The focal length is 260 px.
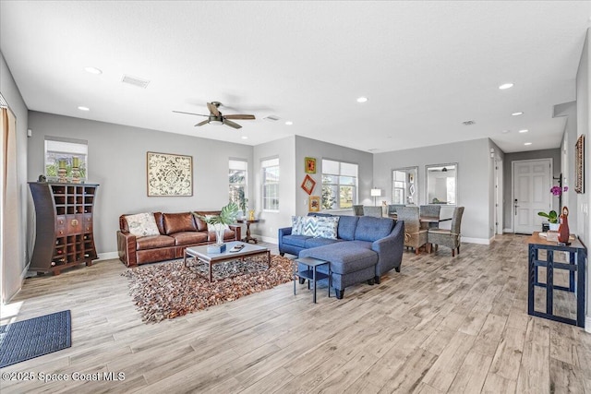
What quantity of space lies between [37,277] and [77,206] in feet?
3.90

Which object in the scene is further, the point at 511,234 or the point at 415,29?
the point at 511,234

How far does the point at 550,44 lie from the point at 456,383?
10.4 feet

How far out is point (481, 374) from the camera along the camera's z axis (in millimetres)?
1845

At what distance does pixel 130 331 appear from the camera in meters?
2.43

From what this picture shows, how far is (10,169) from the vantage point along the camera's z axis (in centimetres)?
313

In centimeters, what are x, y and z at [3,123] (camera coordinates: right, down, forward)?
(-324, -82, 291)

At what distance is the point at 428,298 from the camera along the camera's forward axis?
3.18 metres

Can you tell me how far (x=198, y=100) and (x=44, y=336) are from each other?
330 cm

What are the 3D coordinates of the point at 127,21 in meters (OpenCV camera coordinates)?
(-1.42, -1.48, 2.22)

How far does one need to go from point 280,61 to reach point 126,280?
12.2 ft

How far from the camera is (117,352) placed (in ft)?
6.91

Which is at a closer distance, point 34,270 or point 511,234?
point 34,270

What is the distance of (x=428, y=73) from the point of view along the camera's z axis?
3.14 m

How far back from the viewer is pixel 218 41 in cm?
252

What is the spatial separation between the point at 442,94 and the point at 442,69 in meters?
0.86

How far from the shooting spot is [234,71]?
311 centimetres

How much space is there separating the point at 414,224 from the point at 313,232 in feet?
7.37

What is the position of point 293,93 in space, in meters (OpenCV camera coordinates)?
(-0.03, -1.50, 3.80)

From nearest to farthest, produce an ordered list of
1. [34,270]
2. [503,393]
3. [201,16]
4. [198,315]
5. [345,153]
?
[503,393] < [201,16] < [198,315] < [34,270] < [345,153]

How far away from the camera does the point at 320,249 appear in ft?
11.9

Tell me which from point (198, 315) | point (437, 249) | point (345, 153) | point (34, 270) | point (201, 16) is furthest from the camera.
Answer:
point (345, 153)

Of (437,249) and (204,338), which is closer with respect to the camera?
(204,338)
